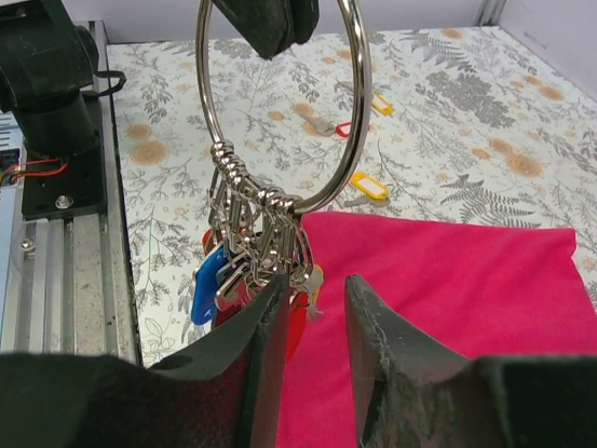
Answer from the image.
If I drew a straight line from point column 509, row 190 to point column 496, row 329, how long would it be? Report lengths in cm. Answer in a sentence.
Going straight from point column 509, row 190 to point column 496, row 329 covers 20.9 cm.

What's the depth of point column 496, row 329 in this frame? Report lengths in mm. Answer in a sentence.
Looking through the camera, point column 496, row 329 is about 338 mm away.

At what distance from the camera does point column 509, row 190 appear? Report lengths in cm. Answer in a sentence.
Point column 509, row 190 sits 48.2 cm from the camera.

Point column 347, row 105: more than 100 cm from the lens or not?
Nope.

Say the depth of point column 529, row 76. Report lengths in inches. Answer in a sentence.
In this image, the depth of point column 529, row 76 is roughly 26.7 in.

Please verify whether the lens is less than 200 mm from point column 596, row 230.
Nope.

